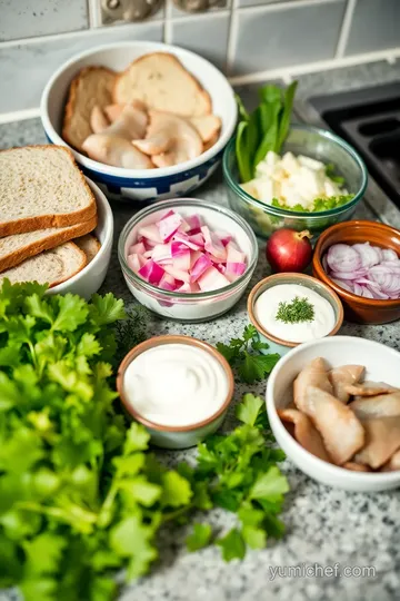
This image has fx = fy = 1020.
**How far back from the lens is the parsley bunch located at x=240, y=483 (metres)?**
0.852 m

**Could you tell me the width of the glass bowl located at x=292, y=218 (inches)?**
5.8 in

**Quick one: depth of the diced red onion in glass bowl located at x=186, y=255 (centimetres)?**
98.0 cm

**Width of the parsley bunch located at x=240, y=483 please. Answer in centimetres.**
9.3 cm

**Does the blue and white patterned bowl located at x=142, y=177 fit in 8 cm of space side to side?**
no

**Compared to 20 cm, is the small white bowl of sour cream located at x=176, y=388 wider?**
no

